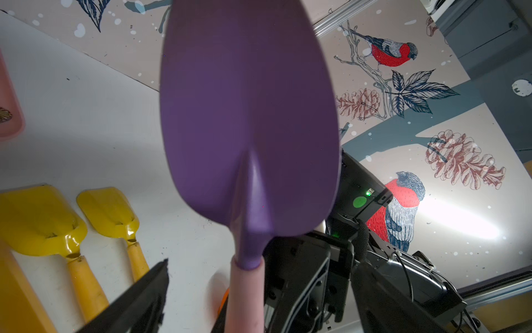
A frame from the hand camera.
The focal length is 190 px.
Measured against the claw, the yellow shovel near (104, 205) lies left.
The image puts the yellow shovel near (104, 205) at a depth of 0.288 m.
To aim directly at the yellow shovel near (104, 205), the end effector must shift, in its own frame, down.
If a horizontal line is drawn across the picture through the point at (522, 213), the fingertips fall below it.
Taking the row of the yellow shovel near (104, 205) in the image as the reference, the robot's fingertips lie below it.
